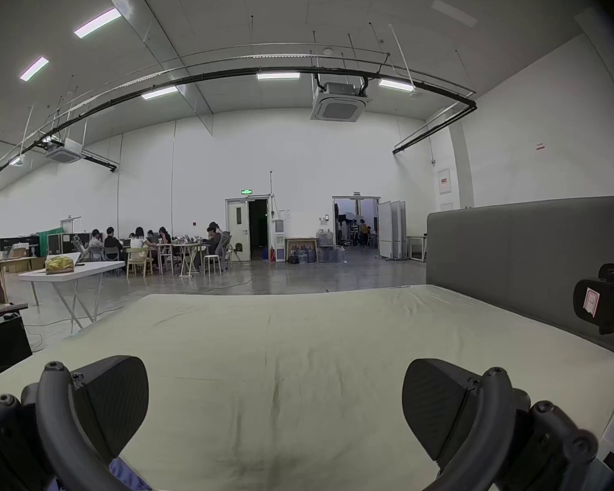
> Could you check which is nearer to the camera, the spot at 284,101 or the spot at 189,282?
the spot at 189,282
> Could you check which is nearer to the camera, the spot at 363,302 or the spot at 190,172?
the spot at 363,302
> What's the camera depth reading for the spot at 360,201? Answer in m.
7.98 m
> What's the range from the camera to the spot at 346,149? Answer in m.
7.51 m
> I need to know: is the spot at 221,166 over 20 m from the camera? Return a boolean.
false
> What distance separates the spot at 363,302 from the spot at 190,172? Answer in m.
7.60 m
